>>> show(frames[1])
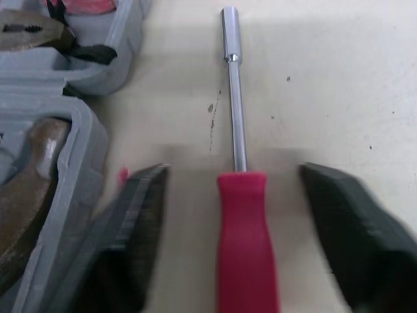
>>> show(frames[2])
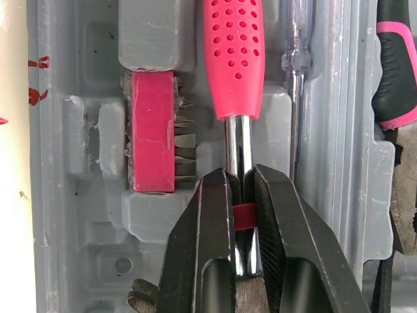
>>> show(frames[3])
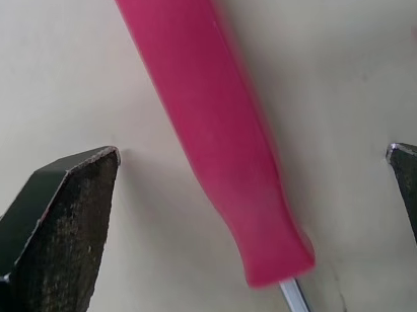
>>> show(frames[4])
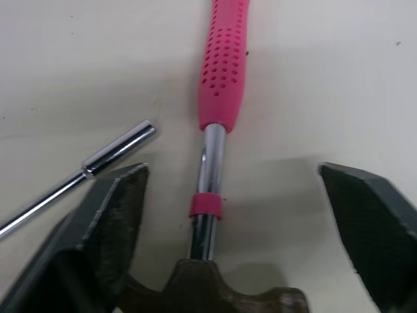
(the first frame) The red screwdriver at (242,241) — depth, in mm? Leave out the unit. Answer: 87
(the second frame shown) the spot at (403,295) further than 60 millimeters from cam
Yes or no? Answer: yes
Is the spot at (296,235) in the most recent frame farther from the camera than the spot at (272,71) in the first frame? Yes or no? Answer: no
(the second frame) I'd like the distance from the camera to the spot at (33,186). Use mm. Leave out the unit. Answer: 106
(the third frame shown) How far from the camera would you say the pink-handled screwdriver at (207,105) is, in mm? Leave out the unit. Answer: 84
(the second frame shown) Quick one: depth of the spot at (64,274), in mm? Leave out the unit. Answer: 110
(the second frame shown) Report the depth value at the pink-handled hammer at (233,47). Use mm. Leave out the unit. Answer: 93
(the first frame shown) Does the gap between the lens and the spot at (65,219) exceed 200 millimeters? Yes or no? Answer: no
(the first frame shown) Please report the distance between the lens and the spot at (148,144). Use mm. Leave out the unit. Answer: 114
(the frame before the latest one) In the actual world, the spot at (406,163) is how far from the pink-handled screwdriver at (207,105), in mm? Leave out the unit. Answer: 51
